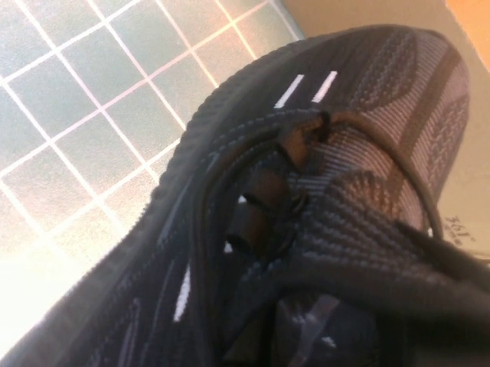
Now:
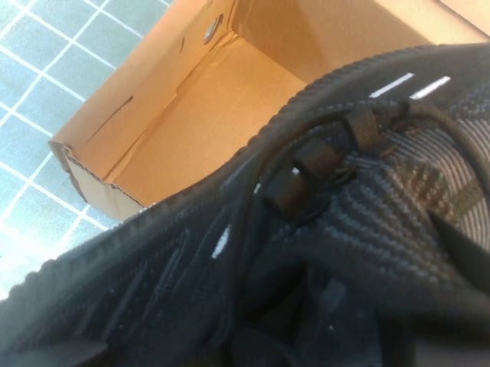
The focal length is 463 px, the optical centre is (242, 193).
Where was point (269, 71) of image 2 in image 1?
out of view
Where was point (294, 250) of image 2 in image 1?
moved
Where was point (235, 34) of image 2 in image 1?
out of view
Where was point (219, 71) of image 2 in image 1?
out of view
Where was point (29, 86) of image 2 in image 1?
out of view
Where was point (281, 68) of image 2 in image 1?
out of view
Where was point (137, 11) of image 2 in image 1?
out of view
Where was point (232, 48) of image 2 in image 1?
out of view
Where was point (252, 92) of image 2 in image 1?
out of view
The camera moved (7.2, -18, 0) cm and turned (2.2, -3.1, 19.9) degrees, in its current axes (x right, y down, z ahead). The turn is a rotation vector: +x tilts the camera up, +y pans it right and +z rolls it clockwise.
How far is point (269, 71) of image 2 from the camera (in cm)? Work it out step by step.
Match in image 1: out of view, so can't triangulate
Depth by eye ≈ 42.3 cm
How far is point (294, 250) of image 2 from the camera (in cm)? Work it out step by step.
Match in image 1: it moved, so can't triangulate
Depth by eye ≈ 10.1 cm
